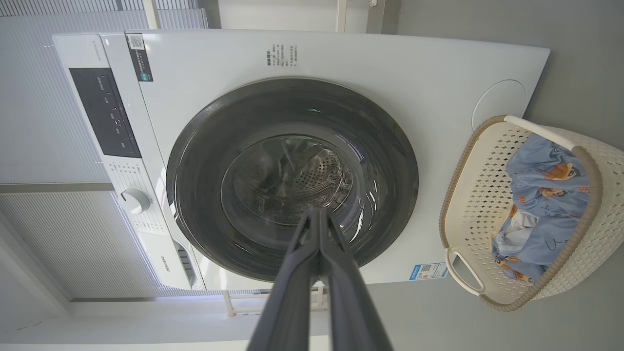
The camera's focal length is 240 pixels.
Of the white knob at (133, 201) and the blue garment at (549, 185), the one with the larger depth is the white knob.
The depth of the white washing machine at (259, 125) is 14.3 inches.
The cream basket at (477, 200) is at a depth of 18.7 inches.
